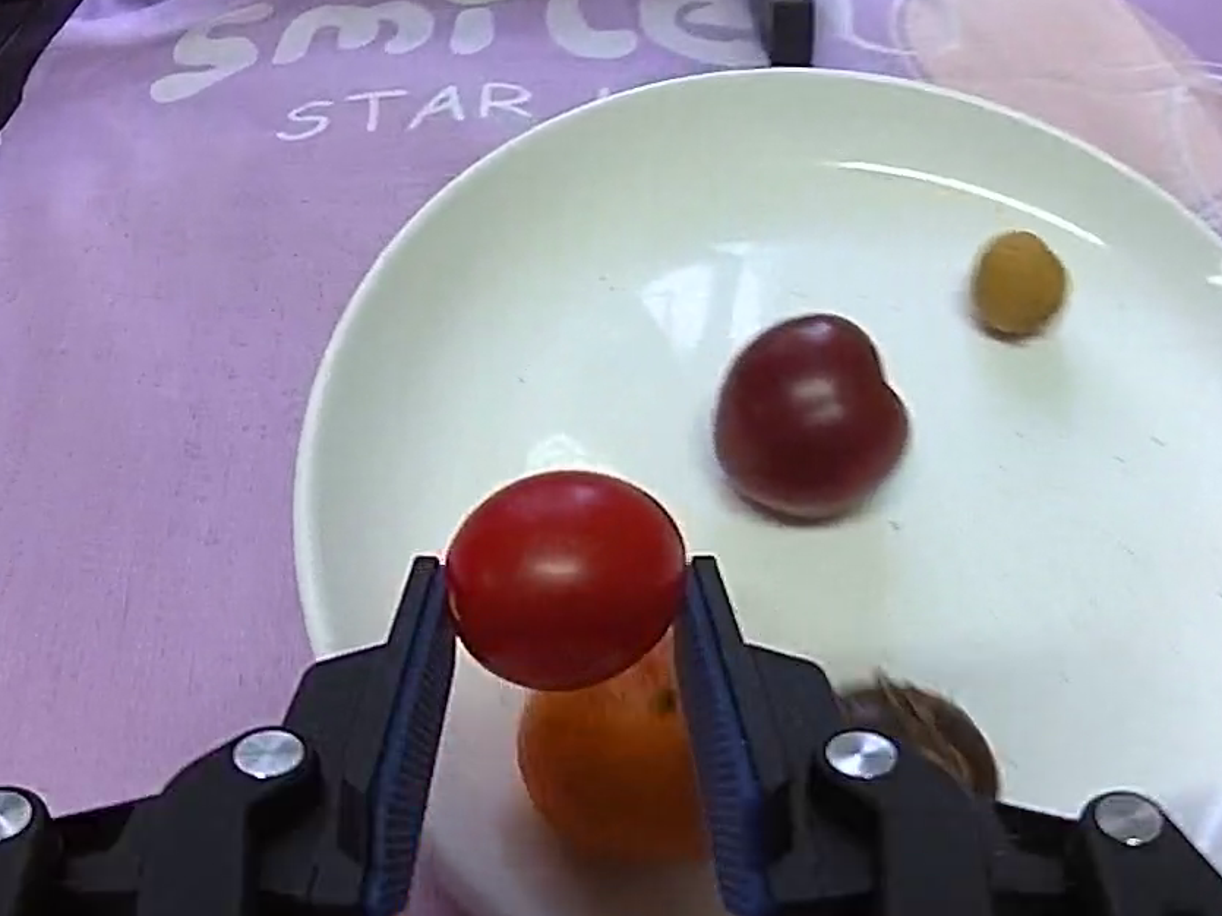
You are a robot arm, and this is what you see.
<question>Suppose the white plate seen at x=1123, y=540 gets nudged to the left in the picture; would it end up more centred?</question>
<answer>yes</answer>
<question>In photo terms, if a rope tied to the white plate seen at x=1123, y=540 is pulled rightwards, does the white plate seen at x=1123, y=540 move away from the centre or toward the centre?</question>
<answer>away from the centre</answer>
